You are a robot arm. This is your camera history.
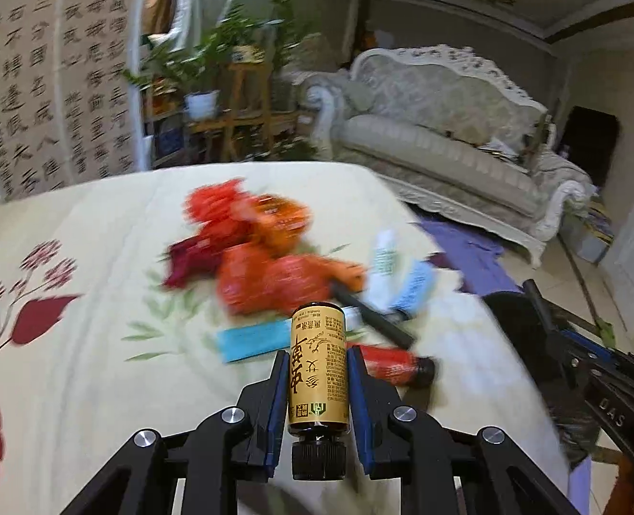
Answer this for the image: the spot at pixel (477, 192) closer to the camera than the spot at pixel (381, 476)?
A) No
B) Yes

A

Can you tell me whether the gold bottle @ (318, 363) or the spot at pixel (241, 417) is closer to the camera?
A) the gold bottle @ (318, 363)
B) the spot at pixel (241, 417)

B

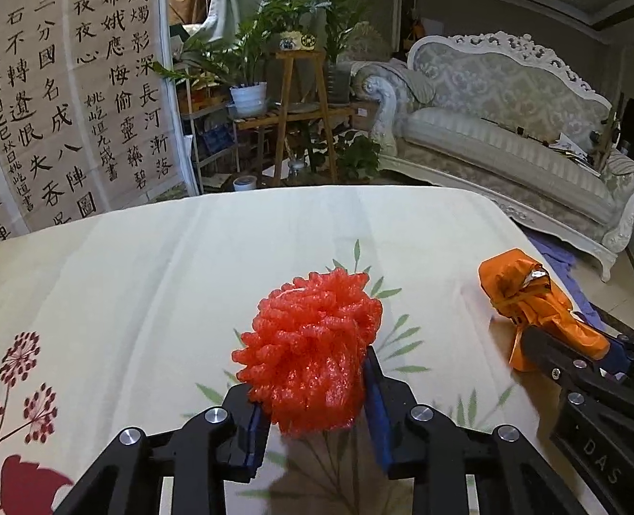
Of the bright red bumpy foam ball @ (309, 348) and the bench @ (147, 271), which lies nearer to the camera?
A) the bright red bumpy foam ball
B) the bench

A

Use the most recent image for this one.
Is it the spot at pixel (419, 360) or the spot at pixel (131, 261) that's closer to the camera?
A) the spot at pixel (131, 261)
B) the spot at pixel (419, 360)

B

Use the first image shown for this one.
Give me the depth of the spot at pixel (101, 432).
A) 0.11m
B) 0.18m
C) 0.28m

A

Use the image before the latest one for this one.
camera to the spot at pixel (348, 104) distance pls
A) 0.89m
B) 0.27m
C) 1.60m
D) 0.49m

C

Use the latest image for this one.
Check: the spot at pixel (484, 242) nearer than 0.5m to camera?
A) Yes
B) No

A

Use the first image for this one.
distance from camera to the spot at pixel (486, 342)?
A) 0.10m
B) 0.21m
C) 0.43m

B

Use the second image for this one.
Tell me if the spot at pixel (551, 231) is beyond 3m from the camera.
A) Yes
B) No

B

